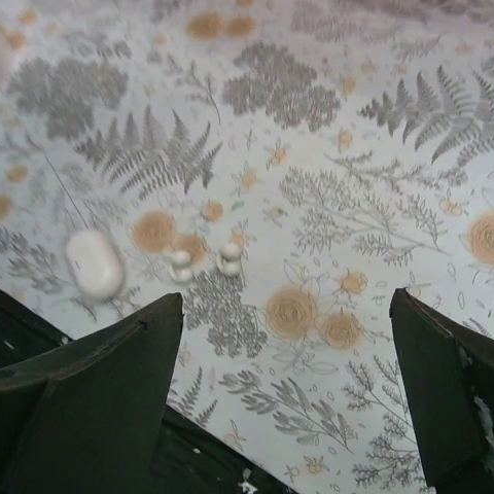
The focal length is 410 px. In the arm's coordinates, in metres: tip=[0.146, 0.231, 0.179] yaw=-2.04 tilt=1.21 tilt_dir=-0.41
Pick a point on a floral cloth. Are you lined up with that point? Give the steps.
Floral cloth: at (376, 144)
Going straight down, the gripper lands at: (326, 347)
Offset right in the image: about 0.048 m
Offset up in the image: about 0.175 m
Image right, in the arm's axes = (cos(yaw), sin(yaw)) = (cos(-2.04), sin(-2.04)) = (-0.452, -0.892)
Image up, in the arm's axes = (-sin(yaw), cos(yaw)) = (0.892, -0.452)
Move = offset right * image right + offset up * image up = 0.048 * (-0.452, -0.892) + 0.175 * (0.892, -0.452) = (0.134, -0.122) m
Goal = tip + move = (0.146, 0.231) + (0.134, -0.122) = (0.280, 0.109) m
Distance to move = sqrt(0.134^2 + (-0.122)^2) = 0.181 m
Lined up (within 0.02 m)? 0.181 >= 0.02, so no
